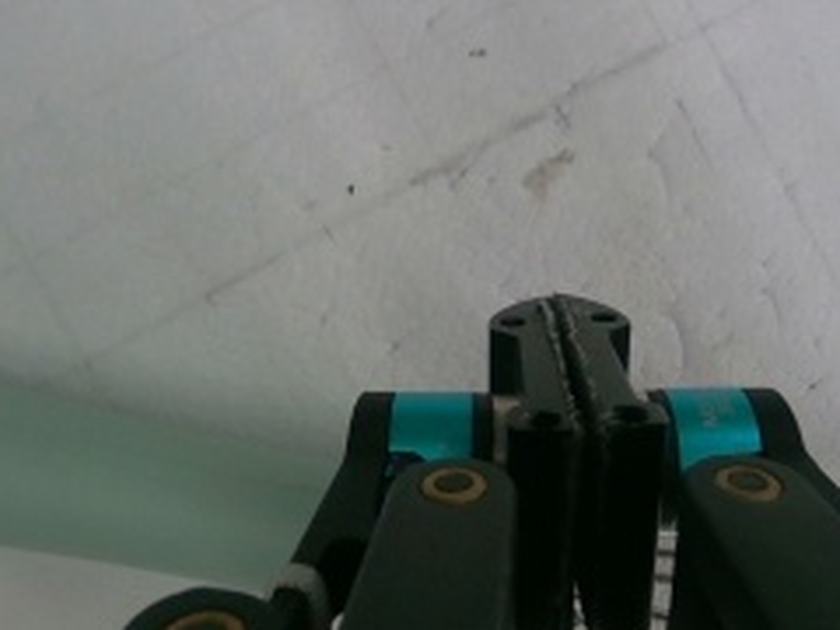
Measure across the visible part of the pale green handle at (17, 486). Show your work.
Physical size ≈ 2.7 cm
Opposite edges: (7, 544), (34, 389)
Size in pixels = √((34 - 7)² + (544 - 389)²) = 157 px
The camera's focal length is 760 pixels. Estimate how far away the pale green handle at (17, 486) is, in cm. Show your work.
Distance = focal length · physical size / size in pixels = 760 · 2.7 / 157 = 13.1 cm
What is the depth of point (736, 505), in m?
0.07
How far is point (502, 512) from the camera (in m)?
0.07
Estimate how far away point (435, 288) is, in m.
0.14
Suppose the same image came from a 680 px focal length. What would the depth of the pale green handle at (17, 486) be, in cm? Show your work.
Distance = focal length · physical size / size in pixels = 680 · 2.7 / 157 = 11.7 cm
